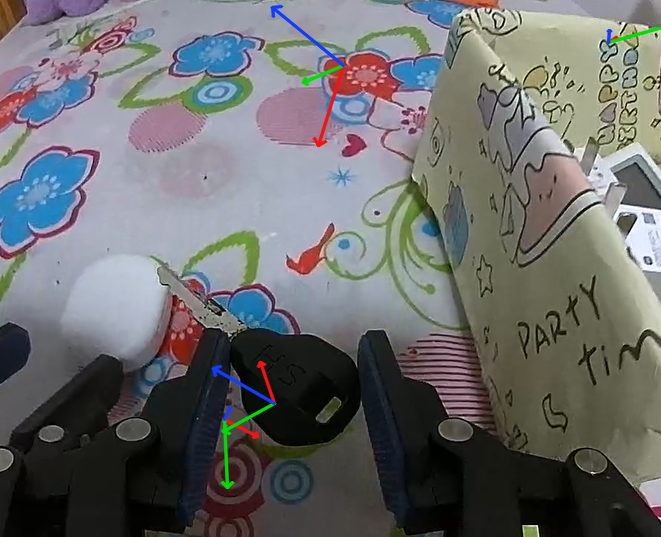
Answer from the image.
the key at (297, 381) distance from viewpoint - 4.5 inches
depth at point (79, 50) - 14.1 inches
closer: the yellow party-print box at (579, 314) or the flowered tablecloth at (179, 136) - The yellow party-print box
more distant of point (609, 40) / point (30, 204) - Point (30, 204)
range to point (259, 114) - 10.5 inches
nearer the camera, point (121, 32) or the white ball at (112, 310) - The white ball at (112, 310)
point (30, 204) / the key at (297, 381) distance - 8.4 inches
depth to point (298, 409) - 4.4 inches
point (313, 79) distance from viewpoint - 11.5 inches
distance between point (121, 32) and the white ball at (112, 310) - 13.8 inches
